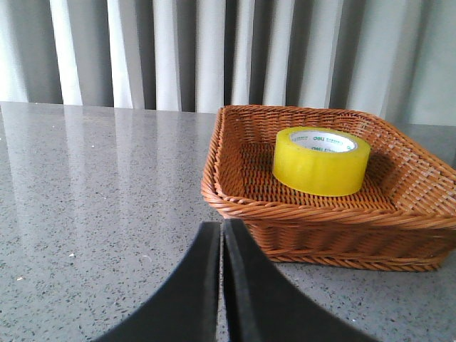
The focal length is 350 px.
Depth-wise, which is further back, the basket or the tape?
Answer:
the tape
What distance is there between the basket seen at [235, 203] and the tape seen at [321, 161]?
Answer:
approx. 6 in
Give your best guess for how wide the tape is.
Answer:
approx. 4 in
